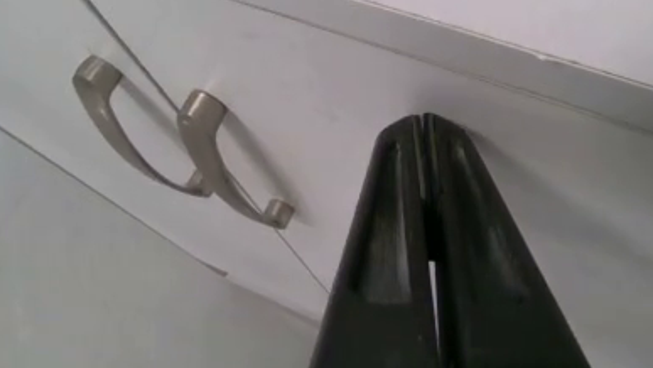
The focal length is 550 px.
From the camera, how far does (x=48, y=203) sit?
1189 mm

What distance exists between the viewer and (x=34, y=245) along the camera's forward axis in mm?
1157

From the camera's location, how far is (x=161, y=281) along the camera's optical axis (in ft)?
3.45

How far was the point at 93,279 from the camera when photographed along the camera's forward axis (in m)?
1.09

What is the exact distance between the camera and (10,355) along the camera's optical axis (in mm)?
1073

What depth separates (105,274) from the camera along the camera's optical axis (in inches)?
42.81

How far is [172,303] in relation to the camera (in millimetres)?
1029

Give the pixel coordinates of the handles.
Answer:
(208,149)

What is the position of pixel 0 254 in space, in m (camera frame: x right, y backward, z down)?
(-0.643, -1.172, 0.138)

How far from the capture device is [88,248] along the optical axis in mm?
1119

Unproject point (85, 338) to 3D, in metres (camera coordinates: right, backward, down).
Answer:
(-0.428, -1.047, 0.276)
